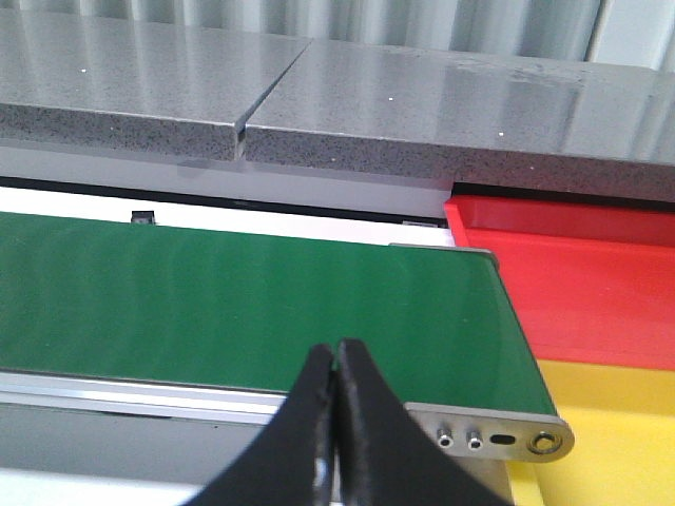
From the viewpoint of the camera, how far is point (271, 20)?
1.066 m

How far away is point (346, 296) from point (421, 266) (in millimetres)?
67

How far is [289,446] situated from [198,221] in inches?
19.01

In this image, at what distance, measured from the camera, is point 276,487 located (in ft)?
0.209

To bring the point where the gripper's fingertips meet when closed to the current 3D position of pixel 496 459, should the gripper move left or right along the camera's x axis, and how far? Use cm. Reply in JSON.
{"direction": "right", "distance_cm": 7.4}

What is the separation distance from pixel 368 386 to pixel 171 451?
0.214 meters

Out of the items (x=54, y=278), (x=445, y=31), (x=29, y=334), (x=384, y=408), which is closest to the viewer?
(x=384, y=408)

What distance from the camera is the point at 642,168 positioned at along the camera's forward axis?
1.643 ft

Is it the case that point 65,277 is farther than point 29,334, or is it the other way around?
point 65,277

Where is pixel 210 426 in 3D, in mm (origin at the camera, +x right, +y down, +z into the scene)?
(-61, 91, 257)

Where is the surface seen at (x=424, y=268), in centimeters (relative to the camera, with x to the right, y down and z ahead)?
(6.2, 1.9, 35.3)

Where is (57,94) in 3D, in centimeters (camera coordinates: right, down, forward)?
(-29.4, -15.6, 55.7)

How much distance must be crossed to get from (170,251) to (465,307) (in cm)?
19.5

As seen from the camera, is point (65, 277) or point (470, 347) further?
point (65, 277)

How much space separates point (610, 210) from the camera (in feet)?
1.752

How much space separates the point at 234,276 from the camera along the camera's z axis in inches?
12.92

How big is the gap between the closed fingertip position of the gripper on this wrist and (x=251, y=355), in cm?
15.9

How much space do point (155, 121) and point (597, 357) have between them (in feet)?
1.421

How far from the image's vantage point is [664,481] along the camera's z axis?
298 mm

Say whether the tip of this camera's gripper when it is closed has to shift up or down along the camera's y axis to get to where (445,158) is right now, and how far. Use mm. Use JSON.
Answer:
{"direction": "up", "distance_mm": 113}

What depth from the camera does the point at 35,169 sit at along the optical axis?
0.561 metres

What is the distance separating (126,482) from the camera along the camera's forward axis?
0.913 feet

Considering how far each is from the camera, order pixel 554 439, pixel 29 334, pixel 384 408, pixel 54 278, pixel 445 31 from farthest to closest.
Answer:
pixel 445 31 → pixel 54 278 → pixel 29 334 → pixel 554 439 → pixel 384 408

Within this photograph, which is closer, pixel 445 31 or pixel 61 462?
pixel 61 462

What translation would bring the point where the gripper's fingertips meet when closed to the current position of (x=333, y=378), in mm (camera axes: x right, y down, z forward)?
(-3, -7, -22)

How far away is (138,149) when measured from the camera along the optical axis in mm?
530

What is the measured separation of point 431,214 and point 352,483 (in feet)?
1.654
